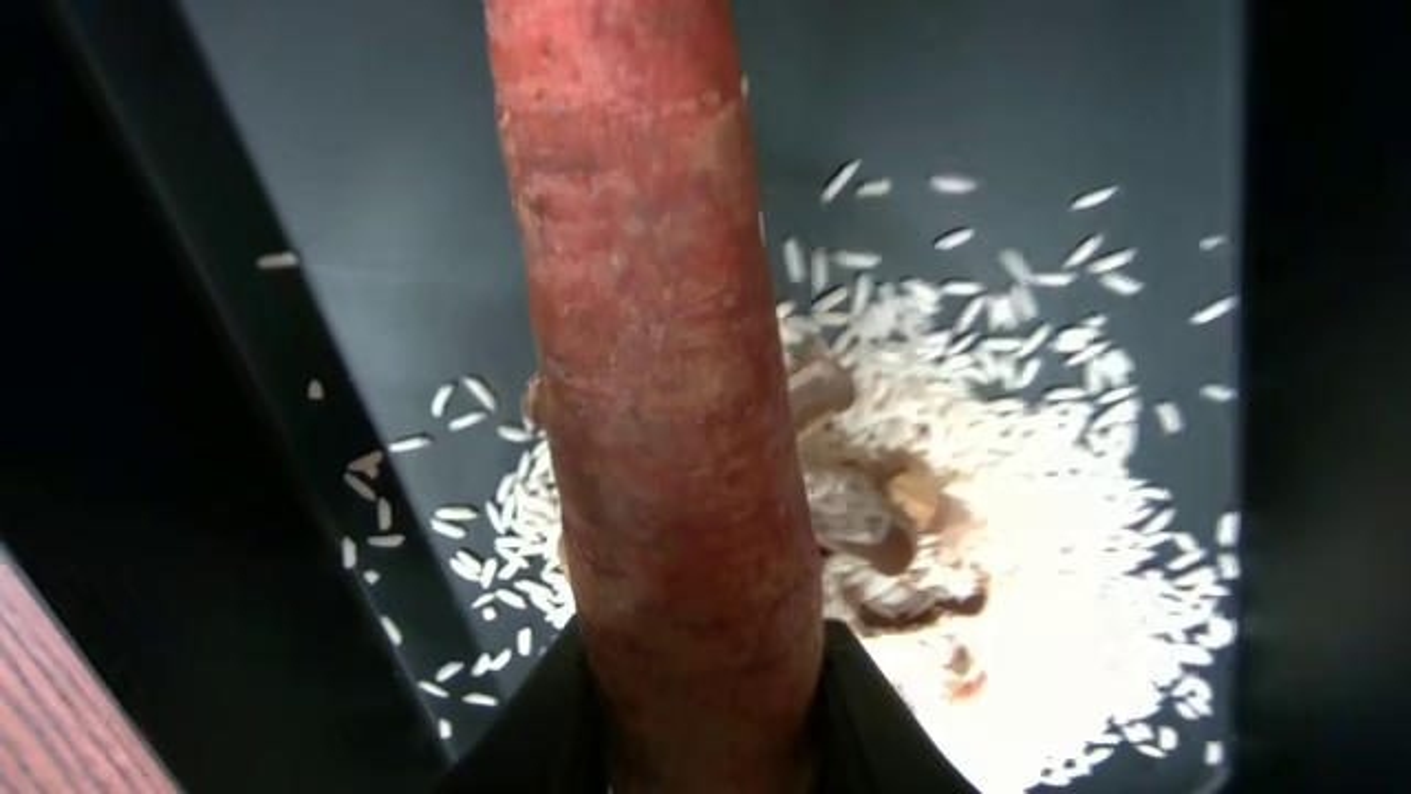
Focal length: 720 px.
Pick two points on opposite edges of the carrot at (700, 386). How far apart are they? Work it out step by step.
Real span ≈ 2.4 cm
Endpoints: (545, 412), (784, 373)
Apparent span = √((784 - 545)² + (412 - 373)²) = 242 px
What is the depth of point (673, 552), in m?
0.07
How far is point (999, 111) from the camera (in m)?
0.11
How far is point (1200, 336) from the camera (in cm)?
12.0
